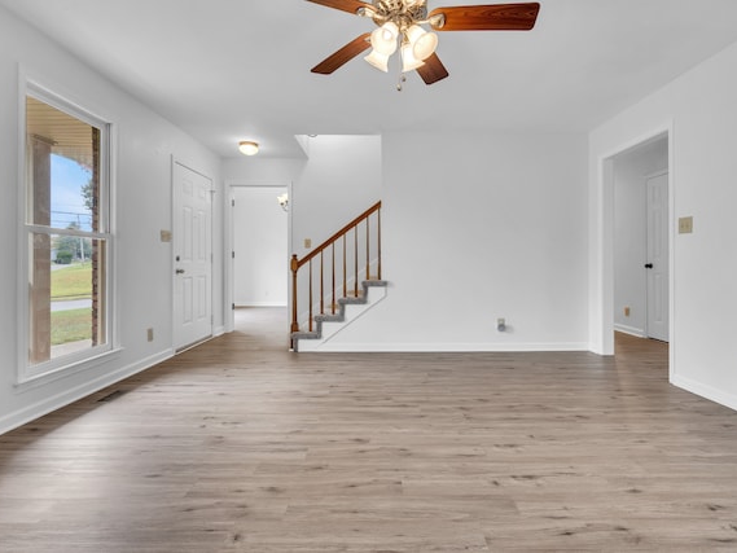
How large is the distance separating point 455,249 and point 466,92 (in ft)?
5.66

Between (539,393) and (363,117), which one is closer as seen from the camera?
(539,393)

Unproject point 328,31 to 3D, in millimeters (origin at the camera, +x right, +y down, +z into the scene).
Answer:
(-258, -1590, 2696)

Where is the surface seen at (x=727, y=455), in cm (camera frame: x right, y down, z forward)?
(185, 92, 208)

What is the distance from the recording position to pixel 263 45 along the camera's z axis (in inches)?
113

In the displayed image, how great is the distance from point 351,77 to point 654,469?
128 inches

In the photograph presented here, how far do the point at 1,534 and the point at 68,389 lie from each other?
1.70 meters

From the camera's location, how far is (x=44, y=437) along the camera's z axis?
2.43 m

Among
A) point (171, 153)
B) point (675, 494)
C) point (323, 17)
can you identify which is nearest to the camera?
point (675, 494)

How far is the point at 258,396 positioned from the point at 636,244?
5.47 m

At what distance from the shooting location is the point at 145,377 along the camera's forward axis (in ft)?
12.2

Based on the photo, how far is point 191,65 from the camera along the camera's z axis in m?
3.17

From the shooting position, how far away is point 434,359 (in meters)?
4.35

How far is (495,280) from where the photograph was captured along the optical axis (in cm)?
474

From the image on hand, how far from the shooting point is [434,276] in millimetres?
4739

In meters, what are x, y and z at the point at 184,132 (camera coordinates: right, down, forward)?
(-2.11, -1.65, 4.81)

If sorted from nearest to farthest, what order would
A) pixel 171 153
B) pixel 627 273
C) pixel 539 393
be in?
pixel 539 393, pixel 171 153, pixel 627 273

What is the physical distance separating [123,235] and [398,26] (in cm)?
295

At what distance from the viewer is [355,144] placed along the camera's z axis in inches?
233

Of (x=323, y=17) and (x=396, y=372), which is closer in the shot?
(x=323, y=17)

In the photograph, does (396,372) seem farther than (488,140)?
No

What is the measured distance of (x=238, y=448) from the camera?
224 cm

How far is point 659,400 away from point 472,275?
2.21 meters
